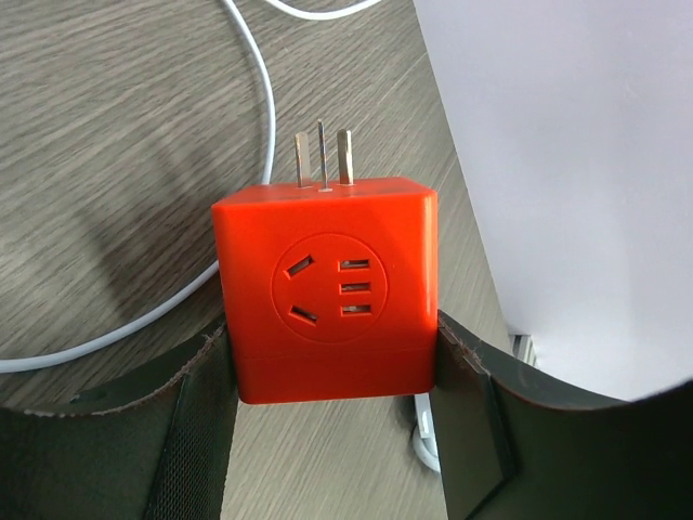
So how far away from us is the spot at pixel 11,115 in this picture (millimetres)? It's roughly 106mm from the lens.
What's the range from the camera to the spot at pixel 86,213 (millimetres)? It's roughly 119mm from the lens.
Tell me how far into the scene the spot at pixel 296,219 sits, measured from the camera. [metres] 0.11m, roughly.
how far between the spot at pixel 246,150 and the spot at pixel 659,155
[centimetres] About 36cm apart.
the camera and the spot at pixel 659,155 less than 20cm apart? No.
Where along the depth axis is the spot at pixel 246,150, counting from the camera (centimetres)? 17cm.
